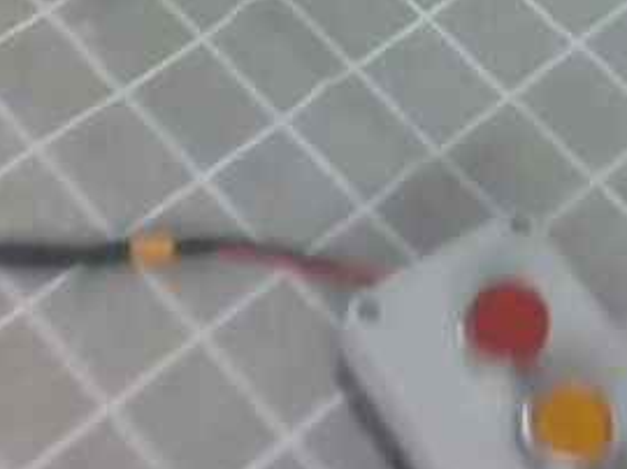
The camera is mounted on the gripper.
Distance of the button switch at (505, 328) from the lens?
~16.4 inches
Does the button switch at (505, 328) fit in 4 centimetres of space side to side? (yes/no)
Yes
